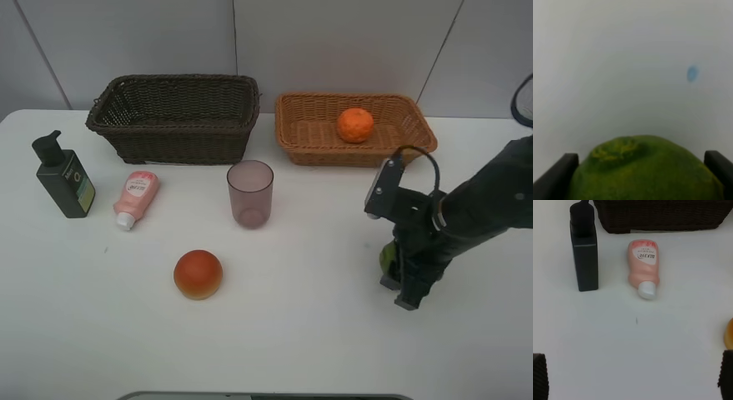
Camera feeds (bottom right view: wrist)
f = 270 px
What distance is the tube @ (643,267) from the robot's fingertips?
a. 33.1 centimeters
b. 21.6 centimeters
a.
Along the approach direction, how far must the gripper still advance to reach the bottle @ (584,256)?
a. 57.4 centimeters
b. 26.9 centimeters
b.
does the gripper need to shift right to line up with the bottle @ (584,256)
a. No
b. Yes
a.
